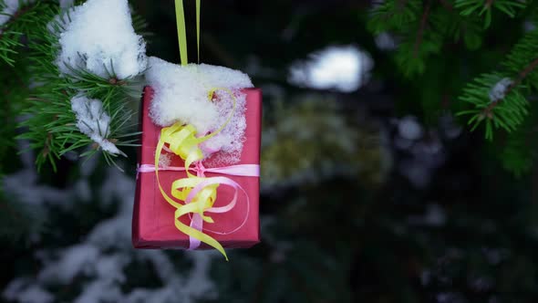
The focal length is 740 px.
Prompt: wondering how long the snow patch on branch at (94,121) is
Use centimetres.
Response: 4.1 cm

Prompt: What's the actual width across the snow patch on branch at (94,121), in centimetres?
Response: 1.9 cm

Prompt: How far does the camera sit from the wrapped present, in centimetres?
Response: 47.1 cm

